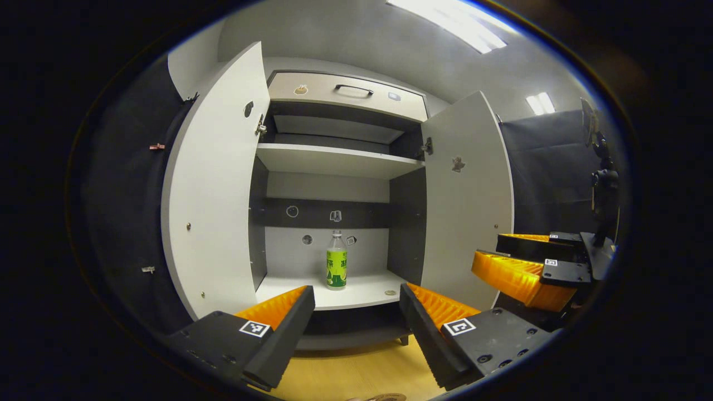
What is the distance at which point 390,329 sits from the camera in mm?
478

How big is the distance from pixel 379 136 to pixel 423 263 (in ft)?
1.774

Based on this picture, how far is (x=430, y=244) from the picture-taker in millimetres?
448

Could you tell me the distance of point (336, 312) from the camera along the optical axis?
1.976ft

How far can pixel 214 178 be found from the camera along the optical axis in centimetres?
19.3

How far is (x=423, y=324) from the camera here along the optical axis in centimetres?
8.2

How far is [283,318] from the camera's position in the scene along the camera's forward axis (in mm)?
91

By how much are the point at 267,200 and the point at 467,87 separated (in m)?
2.155

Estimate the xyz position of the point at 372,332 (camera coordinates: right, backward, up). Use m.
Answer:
(0.056, -0.464, -0.517)

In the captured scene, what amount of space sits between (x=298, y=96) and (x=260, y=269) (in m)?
0.609

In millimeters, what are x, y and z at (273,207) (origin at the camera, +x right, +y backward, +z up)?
(-307, -609, -21)

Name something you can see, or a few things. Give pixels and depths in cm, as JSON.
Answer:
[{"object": "small round disc", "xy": [391, 292], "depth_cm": 47.8}, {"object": "cabinet", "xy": [340, 161], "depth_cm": 52.1}, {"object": "bottle", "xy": [336, 260], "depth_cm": 49.8}]

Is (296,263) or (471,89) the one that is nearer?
(296,263)

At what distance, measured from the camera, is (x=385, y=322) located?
53.0 centimetres

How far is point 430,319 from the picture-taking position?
84 mm

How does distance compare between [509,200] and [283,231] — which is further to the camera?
[283,231]

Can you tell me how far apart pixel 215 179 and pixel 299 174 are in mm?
459
